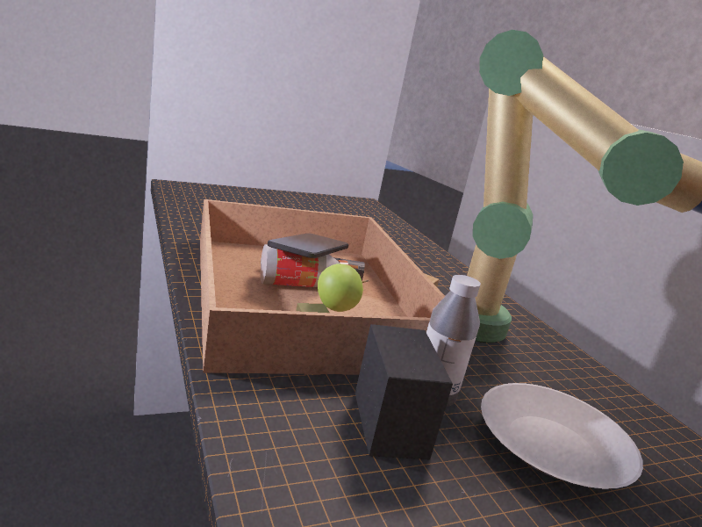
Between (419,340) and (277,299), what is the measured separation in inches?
11.09

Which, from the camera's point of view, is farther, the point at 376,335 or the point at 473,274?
the point at 473,274

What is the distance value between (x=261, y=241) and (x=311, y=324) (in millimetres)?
397

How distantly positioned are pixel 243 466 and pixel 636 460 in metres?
0.384

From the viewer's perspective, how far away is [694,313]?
0.949m

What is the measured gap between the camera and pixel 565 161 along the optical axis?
1231mm

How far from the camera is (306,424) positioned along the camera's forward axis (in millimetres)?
523

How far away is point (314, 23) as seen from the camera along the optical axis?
1.223 metres

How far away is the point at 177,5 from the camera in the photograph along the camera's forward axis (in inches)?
43.72

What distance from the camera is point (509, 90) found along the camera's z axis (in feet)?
2.172

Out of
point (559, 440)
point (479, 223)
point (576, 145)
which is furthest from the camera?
point (479, 223)

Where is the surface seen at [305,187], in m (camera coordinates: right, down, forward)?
(-0.116, -0.195, 1.374)

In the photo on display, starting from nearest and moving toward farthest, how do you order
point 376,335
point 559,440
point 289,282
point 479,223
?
point 376,335, point 559,440, point 479,223, point 289,282

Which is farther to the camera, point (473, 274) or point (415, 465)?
point (473, 274)

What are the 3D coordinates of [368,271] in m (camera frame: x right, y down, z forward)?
(0.031, 0.014, 0.930)

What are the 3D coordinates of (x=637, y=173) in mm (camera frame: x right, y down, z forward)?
(302, -95, 564)

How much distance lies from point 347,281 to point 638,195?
33.6 cm

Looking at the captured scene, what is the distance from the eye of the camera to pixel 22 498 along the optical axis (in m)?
1.150

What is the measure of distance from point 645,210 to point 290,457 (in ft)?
2.916

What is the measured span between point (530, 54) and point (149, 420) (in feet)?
4.254

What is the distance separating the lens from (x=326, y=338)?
23.37 inches

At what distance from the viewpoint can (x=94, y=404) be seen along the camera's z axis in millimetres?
1465

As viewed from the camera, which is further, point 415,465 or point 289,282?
point 289,282
